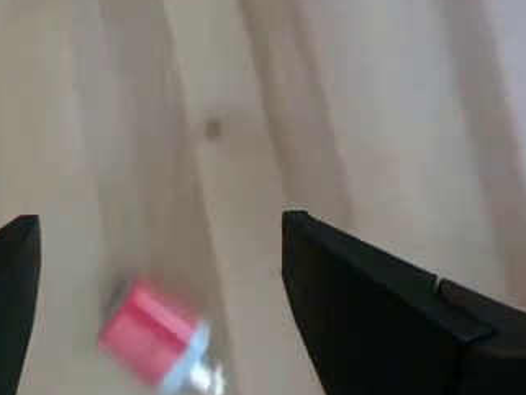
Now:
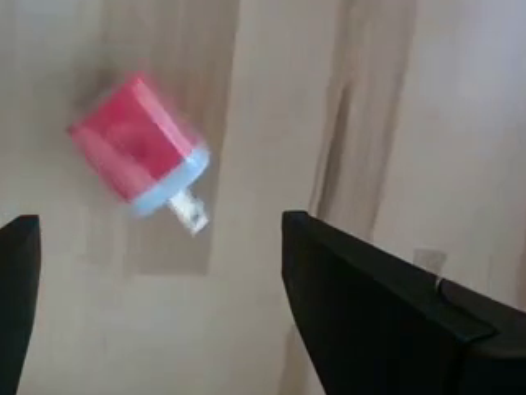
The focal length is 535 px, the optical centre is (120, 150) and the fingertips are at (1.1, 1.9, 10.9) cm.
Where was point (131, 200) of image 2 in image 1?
[160, 383]
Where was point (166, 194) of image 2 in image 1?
[184, 372]
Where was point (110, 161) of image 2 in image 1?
[134, 357]
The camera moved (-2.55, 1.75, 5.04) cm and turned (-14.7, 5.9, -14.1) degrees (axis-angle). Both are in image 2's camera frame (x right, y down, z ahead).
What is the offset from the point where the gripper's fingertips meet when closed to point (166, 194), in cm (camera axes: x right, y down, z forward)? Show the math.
Match in image 1: (184, 372)
Lens distortion: small
With the camera's turn undone = (184, 372) rotated by (14.7, -5.9, 14.1) degrees = (91, 226)
Parallax in x = 91 - 166 = -75 px
Pixels from centre = 91 - 120 = -29 px
Depth = (focal length * move right - pixels from centre * move ahead) / parallax = (535 * (-2.55) - (-29) * 5.04) / (-75) = (-1364.25 - (-146.16)) / (-75) = -1218.09 / (-75) = 16.2 cm
Right of the camera = (x - centre x) * depth / focal length = (166 - 120) * 16.2 / 535 = 1.4 cm
Down from the camera = (y - centre y) * depth / focal length = (194 - 150) * 16.2 / 535 = 1.3 cm
Offset = (right, down, depth) - fingertips = (1.4, 1.3, 16.2) - (1.1, 1.9, 10.9) = (0.3, -0.6, 5.3) cm
Between the fingers? no
